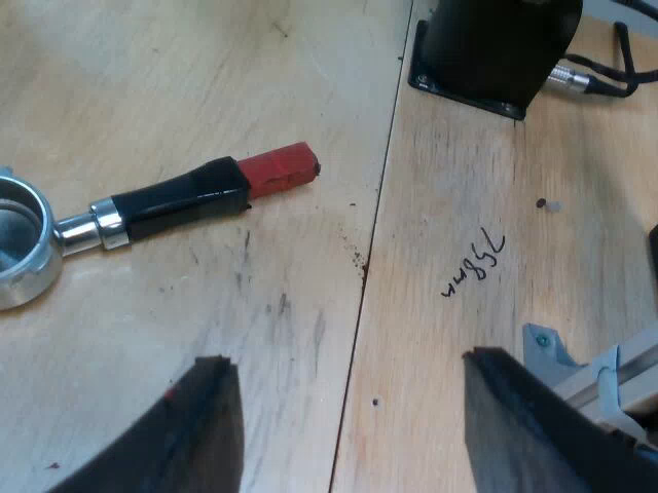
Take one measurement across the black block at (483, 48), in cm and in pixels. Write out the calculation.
True size ≈ 11.7 cm
Edge pixels: (416, 37), (559, 61)
Apparent size = √((559 − 416)² + (61 − 37)²) = 145 px
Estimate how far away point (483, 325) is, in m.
0.37
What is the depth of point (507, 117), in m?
0.48
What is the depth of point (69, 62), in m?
0.40
